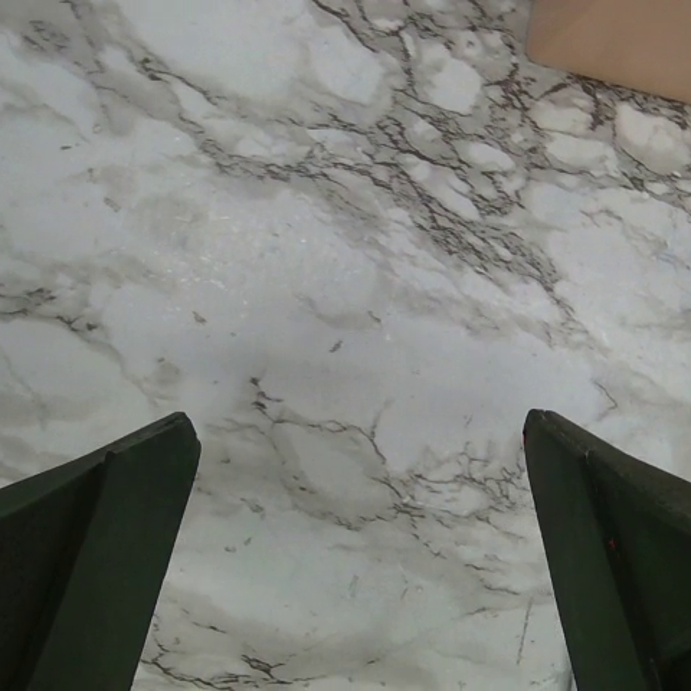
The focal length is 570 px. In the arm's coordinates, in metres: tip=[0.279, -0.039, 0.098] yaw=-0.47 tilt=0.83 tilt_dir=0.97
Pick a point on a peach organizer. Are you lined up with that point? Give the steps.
Peach organizer: at (684, 52)
Where the gripper would land if it went straight down: (338, 387)
Offset right in the picture ≈ 0.126 m
Offset up in the picture ≈ 0.126 m
Picture right, in the arm's axes = (cos(yaw), sin(yaw)) = (cos(-0.47), sin(-0.47)) = (0.892, -0.453)
Picture up, in the arm's axes = (-sin(yaw), cos(yaw)) = (0.453, 0.892)
Move = offset right · picture right + offset up · picture up = 0.126 · (0.892, -0.453) + 0.126 · (0.453, 0.892) = (0.169, 0.055) m
Target = tip + move = (0.279, -0.039) + (0.169, 0.055) = (0.448, 0.016) m
Distance to move = √(0.169² + 0.055²) = 0.178 m
Lined up (within 0.02 m)? 0.178 ≥ 0.02, so no
